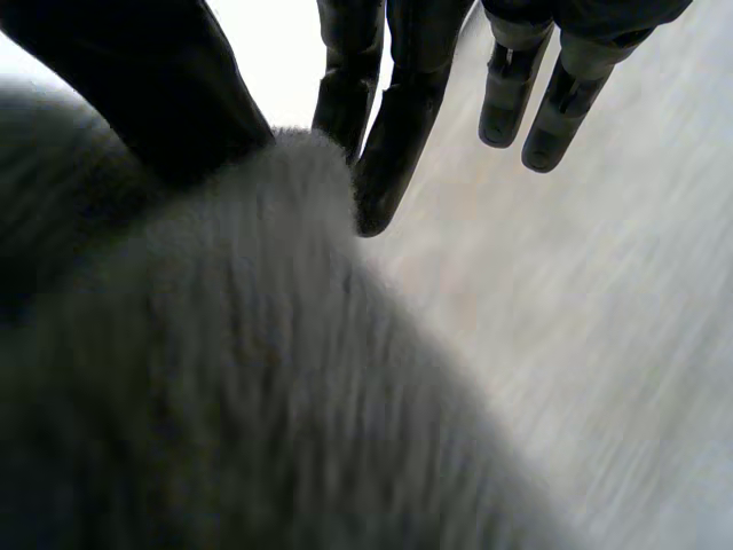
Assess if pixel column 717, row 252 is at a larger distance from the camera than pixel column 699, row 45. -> Nope.
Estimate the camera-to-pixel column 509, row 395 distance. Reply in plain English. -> Depth: 569 millimetres.
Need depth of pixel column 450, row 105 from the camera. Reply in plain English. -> It's 868 millimetres away.
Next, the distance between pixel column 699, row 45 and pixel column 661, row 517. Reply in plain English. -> roughly 599 millimetres
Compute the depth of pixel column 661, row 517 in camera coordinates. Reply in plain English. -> Close to 430 millimetres.
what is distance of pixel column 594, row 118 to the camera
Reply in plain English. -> Close to 661 millimetres.
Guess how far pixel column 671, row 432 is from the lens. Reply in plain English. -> 453 millimetres from the camera.
